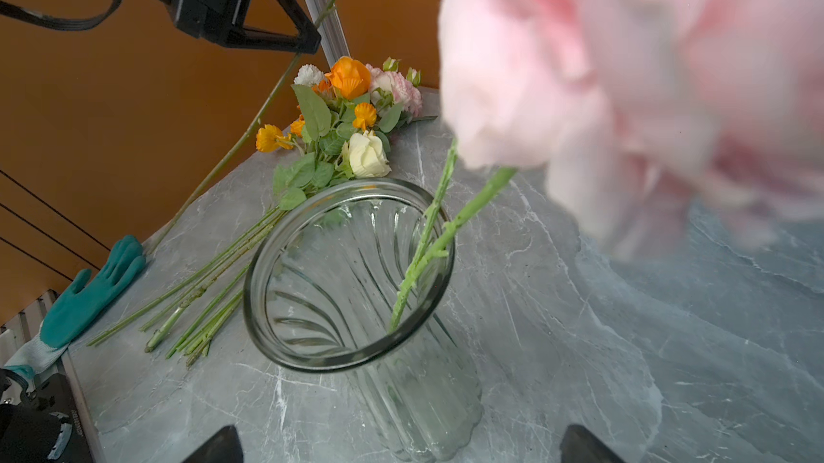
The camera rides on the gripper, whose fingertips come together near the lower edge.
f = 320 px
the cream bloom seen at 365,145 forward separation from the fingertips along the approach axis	0.428 metres
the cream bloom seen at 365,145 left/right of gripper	left
